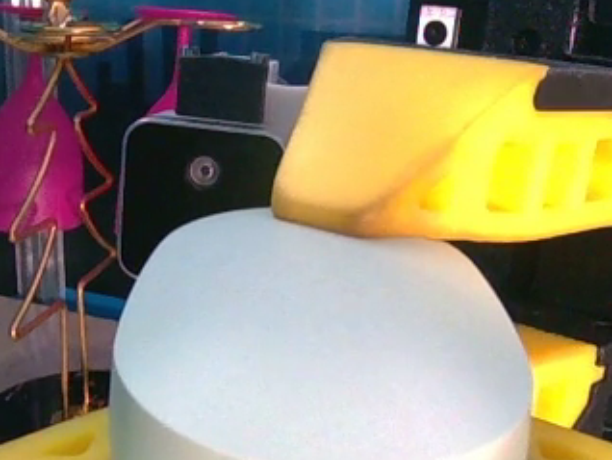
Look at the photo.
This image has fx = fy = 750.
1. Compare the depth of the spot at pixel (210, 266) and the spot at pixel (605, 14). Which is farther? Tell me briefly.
Farther: the spot at pixel (605, 14)
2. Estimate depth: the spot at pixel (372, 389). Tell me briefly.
It's roughly 2.5 in from the lens.
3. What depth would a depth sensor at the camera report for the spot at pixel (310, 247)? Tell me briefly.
It's roughly 3.3 in from the lens.
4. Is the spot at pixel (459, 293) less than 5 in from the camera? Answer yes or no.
yes
